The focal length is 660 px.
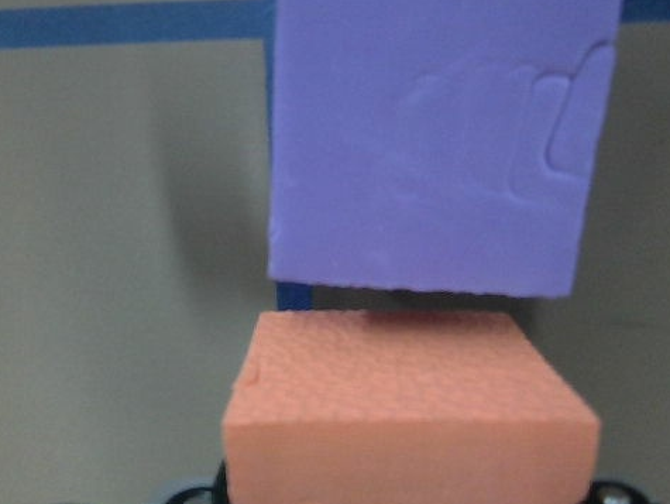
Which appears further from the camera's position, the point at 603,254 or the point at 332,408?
the point at 603,254

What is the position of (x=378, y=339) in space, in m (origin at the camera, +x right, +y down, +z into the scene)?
(0.009, 0.018, 0.134)

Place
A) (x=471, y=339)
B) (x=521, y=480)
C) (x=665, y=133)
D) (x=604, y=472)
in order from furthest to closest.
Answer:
(x=604, y=472)
(x=665, y=133)
(x=471, y=339)
(x=521, y=480)

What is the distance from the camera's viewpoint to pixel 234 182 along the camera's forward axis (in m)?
0.185

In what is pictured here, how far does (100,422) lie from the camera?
206 millimetres

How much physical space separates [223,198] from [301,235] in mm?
66

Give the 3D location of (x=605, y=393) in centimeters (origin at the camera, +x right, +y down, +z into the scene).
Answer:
(8.0, 4.2, 19.4)

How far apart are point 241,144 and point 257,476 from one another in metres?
0.102

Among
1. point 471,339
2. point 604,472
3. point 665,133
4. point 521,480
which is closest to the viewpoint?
point 521,480

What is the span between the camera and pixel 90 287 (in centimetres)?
19.5

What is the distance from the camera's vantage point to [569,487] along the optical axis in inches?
4.13

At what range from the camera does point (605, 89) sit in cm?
11.8

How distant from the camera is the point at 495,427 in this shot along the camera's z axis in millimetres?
104

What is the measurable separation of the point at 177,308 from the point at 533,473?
12.1cm

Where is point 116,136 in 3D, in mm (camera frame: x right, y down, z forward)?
(-60, -32, 184)

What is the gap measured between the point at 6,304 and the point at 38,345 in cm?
1.5

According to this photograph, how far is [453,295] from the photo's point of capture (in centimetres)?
19.0

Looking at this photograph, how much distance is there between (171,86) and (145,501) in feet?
0.429

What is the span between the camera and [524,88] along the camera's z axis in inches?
4.65

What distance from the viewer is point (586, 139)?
4.71 inches

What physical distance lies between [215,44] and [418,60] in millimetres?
77

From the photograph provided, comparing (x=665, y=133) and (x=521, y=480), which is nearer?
(x=521, y=480)

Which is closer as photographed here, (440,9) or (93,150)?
(440,9)
